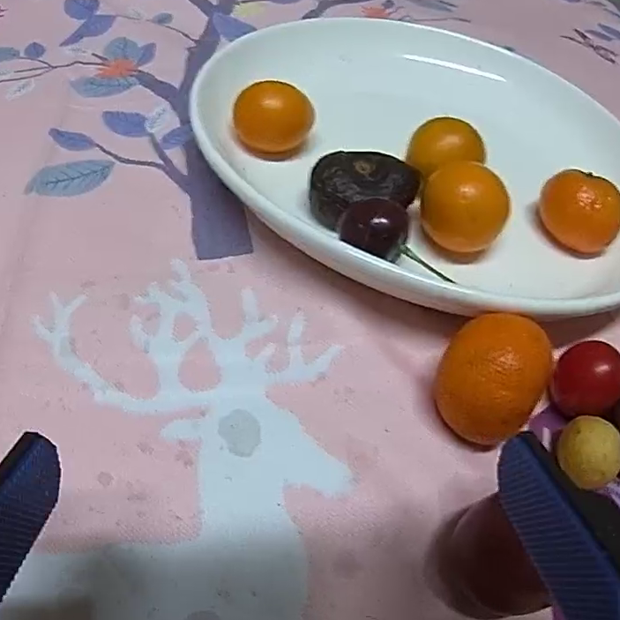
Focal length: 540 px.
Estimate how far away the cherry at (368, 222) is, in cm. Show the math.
True span ≈ 2.4 cm
Edge pixels: (343, 213), (406, 236)
Apparent span = √((406 − 343)² + (236 − 213)²) = 67 px
Depth = focal length × true span / apparent span = 540 × 2.4 / 67 = 19.3 cm
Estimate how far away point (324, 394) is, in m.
0.18
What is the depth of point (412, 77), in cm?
32.5
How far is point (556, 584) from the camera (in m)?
0.08
